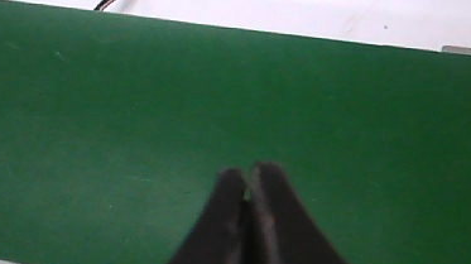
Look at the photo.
Which side edge of the frame is the green conveyor belt at (x=37, y=135) closest to: left or right? Answer in JSON.
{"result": "left"}
From the wrist camera's view, if the gripper slides left, is it moving toward or away from the green conveyor belt at (x=37, y=135)? Answer in JSON.
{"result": "toward"}
